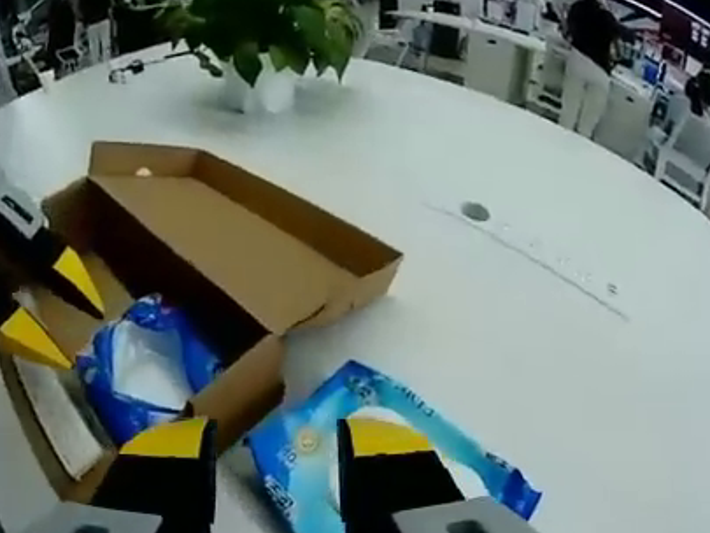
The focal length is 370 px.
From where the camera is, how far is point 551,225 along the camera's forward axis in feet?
1.532

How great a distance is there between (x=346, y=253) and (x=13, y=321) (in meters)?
0.277

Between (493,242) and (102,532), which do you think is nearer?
(102,532)

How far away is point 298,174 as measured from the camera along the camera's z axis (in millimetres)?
494

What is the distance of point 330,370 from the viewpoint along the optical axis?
0.287 metres

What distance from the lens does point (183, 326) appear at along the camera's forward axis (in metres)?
0.241

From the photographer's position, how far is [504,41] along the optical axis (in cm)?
234.5

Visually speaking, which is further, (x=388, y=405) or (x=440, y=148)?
(x=440, y=148)

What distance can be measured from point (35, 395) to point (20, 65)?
221.93 inches

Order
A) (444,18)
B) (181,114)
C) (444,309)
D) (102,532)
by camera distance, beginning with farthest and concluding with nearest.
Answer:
(444,18) → (181,114) → (444,309) → (102,532)

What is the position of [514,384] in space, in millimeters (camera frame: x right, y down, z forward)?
(143, 101, 291)

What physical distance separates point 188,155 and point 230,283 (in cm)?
26.9

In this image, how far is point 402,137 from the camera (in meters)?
0.610

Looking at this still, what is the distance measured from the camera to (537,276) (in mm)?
391

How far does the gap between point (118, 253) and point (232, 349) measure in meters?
0.201

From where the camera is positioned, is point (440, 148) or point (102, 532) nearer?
point (102, 532)

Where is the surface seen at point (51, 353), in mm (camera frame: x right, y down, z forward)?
(-162, 50, 148)

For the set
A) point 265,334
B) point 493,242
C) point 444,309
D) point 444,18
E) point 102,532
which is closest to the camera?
point 102,532

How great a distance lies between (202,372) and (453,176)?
1.465 feet

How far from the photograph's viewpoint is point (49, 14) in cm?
306.5

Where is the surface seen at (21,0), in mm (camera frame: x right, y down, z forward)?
(-4844, -4278, 2768)

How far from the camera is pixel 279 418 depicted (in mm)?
200

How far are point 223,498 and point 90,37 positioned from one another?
5747 mm
